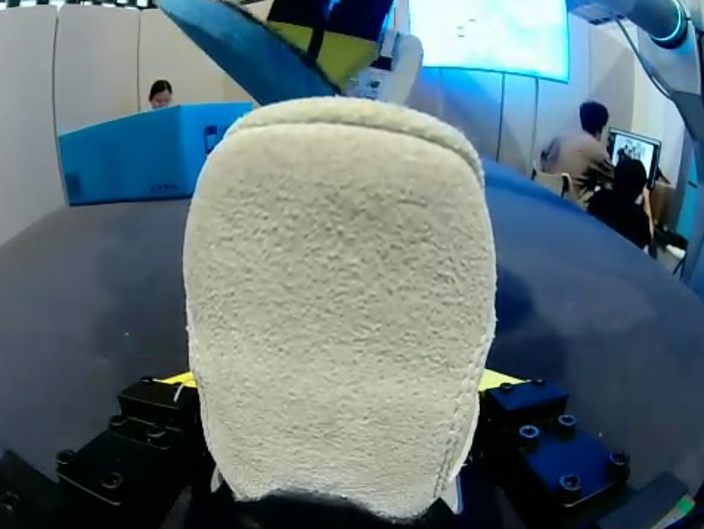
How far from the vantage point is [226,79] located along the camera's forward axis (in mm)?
2270

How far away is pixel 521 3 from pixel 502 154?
3.579 ft

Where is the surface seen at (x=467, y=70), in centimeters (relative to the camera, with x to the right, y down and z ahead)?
(72.7, -118.9, 157.1)

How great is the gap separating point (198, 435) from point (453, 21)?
86.10 inches

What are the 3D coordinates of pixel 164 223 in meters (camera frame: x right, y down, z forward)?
(-0.227, -0.046, 0.328)

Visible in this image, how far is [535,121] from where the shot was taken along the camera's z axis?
166.1 centimetres

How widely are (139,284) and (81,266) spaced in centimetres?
10.0

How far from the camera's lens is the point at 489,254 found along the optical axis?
5.1cm

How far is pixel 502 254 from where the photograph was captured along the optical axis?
27.6cm

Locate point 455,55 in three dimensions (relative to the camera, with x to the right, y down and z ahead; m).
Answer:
(0.660, -1.291, 1.557)

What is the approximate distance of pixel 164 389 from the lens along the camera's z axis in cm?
6.7

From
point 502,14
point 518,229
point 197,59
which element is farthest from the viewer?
point 197,59

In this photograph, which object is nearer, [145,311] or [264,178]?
[264,178]

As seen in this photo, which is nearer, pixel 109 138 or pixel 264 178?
pixel 264 178

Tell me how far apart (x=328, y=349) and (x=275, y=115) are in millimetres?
41

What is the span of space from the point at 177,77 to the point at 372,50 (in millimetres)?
2743

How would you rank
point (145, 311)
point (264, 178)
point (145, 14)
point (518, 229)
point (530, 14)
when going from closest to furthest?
1. point (264, 178)
2. point (145, 311)
3. point (518, 229)
4. point (530, 14)
5. point (145, 14)

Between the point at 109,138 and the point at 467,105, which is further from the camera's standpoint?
the point at 467,105

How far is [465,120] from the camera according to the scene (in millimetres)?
1966

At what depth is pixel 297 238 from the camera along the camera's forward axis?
0.160 ft

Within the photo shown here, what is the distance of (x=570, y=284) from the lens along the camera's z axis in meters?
0.226

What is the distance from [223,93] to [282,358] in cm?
295.2

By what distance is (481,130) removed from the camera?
6.382ft
